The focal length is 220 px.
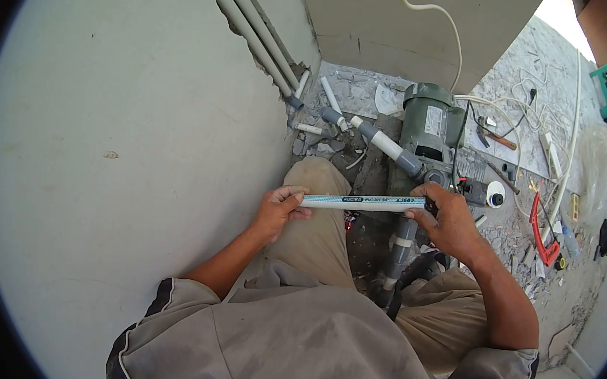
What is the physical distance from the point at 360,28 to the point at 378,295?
971 mm

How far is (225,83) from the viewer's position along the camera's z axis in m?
0.366

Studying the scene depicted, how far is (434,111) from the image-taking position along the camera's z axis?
471mm

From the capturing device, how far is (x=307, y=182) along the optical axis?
588 millimetres

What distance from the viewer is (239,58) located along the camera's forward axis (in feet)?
1.209

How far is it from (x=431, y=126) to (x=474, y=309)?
0.440 m

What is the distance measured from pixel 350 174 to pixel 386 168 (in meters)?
0.150

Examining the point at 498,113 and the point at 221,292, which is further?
the point at 498,113

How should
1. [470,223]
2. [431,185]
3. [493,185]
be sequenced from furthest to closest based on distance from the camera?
[493,185] → [431,185] → [470,223]

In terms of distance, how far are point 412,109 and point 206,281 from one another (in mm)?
619

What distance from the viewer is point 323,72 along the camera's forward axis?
2.620ft

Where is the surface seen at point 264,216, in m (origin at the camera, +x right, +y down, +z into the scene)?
(-0.077, 0.053, 0.429)

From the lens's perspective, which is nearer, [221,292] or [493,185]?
[221,292]

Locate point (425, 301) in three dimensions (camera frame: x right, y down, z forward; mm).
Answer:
(325, 317, 491)

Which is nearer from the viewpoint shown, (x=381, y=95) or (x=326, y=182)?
(x=326, y=182)

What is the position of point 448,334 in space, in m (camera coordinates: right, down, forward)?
(0.268, 0.288, 0.293)

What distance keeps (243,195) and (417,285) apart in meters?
0.594

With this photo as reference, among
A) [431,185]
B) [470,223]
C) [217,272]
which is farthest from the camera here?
[217,272]

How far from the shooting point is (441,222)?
0.885 feet

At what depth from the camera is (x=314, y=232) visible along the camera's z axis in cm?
53.0

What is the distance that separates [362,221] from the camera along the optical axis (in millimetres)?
760

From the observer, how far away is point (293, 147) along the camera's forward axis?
0.801 m

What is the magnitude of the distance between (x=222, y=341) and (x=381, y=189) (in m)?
0.591
